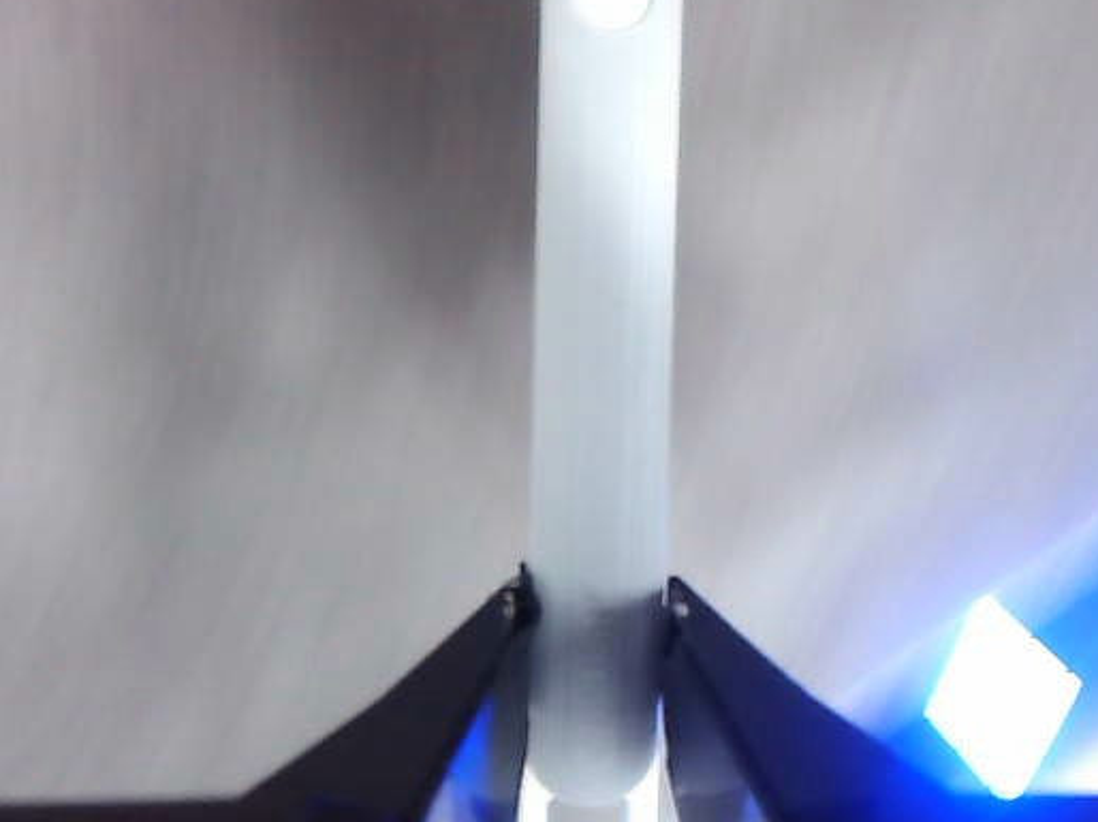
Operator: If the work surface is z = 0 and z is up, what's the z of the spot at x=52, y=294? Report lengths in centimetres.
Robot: about 0.0 cm
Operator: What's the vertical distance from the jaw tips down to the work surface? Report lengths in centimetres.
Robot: about 10.2 cm
